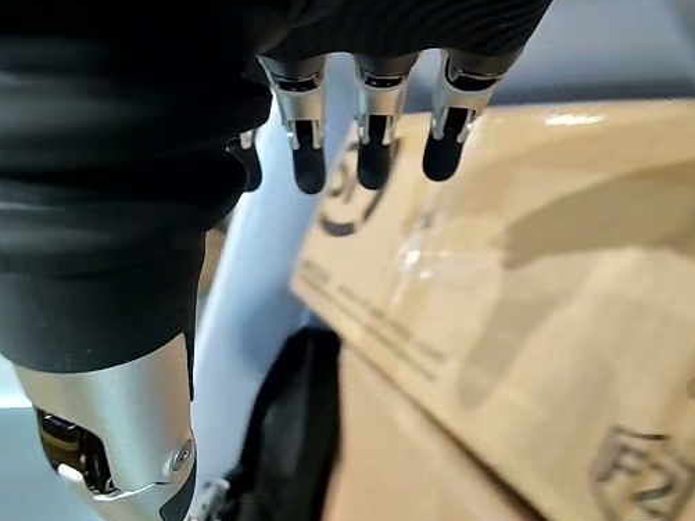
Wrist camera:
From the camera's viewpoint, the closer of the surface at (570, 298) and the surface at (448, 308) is the surface at (570, 298).
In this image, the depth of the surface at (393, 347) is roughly 0.314 meters.
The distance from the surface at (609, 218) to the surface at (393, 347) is 0.165 meters.
